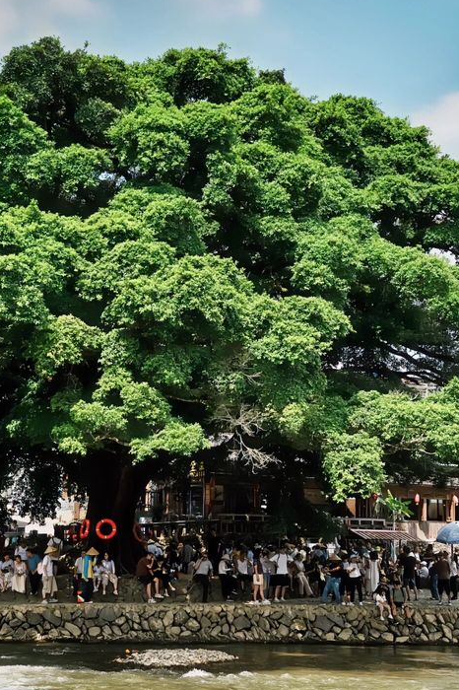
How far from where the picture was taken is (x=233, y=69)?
88.7 ft

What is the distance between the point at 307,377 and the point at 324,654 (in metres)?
6.45

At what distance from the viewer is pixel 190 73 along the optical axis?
26.6m

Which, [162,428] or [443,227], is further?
[443,227]

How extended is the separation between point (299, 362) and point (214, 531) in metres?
14.3

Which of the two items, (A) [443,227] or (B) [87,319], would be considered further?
(A) [443,227]

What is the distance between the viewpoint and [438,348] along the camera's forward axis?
92.0ft

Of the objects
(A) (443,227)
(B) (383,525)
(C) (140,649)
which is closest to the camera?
(C) (140,649)

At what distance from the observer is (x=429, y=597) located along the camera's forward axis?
31.0 m

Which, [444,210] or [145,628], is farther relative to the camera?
[444,210]

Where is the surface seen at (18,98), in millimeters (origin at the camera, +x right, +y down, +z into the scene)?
(-5346, -6231, 24299)

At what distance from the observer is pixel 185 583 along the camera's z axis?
89.1 feet

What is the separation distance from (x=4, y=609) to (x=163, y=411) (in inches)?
237

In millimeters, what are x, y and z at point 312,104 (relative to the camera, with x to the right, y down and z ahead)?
(2449, -7064, 28617)

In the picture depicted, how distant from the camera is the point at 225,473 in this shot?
30.8m

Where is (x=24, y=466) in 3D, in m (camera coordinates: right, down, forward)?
(-6.22, 3.68, 28.51)

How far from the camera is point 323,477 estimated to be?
86.8ft

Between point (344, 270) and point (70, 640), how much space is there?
36.9 feet

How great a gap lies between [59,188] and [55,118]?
2.35 m

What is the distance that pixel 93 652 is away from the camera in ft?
67.9

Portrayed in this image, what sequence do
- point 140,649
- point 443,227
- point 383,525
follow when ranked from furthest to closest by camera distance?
point 383,525 → point 443,227 → point 140,649

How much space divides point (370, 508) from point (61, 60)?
1201 inches

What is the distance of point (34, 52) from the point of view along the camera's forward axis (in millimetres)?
24785
